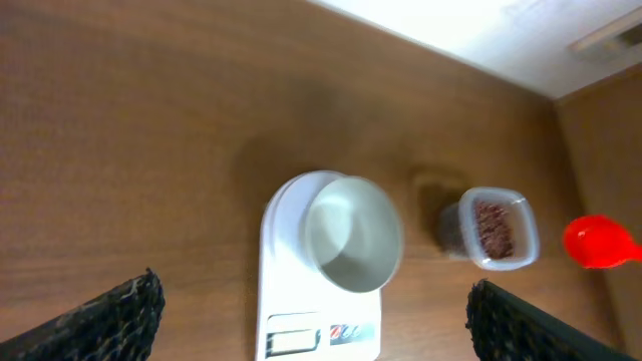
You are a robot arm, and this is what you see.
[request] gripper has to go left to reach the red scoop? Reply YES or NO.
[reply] NO
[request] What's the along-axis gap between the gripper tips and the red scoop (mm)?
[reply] About 224 mm along the axis.
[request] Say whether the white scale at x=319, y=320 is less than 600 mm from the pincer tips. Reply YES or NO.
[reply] YES
